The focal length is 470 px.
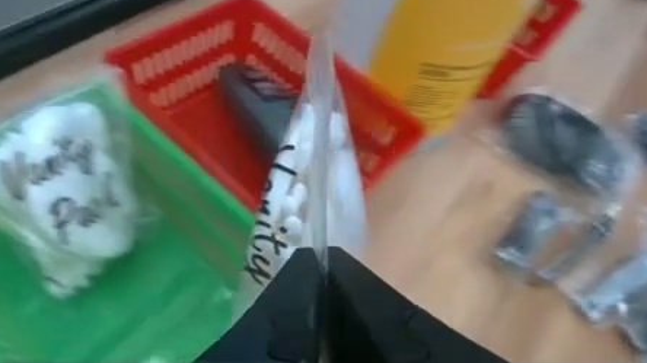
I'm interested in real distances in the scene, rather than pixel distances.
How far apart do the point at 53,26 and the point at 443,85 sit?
261mm

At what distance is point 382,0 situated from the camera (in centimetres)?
25.3

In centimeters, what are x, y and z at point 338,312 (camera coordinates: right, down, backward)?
(0.3, 2.4, -8.5)

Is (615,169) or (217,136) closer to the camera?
(217,136)

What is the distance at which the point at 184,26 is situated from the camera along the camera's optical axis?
0.275 meters

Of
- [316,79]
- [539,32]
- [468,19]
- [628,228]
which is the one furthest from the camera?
[539,32]

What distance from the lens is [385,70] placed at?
0.912ft

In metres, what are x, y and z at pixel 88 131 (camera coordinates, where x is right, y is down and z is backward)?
(-0.112, -0.024, -0.216)

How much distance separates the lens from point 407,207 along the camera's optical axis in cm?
30.7

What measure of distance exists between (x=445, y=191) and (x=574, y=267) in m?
0.092

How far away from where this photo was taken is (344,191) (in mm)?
128

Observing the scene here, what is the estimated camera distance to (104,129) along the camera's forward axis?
224 millimetres

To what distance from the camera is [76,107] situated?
8.70 inches

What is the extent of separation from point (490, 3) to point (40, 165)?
227 millimetres

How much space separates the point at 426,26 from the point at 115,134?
0.168m

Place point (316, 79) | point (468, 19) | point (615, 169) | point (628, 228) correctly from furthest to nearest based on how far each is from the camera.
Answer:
point (615, 169)
point (628, 228)
point (468, 19)
point (316, 79)

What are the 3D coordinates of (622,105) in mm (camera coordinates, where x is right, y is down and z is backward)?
(257, -65, -429)

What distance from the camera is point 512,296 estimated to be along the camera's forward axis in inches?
11.32

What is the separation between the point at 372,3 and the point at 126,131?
14.7cm

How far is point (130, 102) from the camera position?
0.775 feet

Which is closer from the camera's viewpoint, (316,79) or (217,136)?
(316,79)

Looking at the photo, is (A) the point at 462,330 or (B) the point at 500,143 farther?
(B) the point at 500,143

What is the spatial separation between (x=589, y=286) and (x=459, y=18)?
18.5 cm
